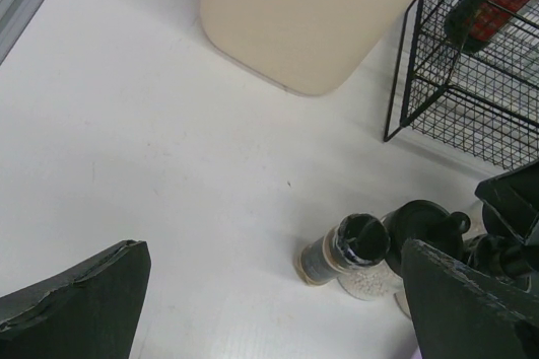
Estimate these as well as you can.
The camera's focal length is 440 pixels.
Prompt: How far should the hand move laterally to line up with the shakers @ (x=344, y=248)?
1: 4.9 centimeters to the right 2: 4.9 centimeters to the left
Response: 1

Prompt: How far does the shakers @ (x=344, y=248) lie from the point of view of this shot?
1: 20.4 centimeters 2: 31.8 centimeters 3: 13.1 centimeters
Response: 2

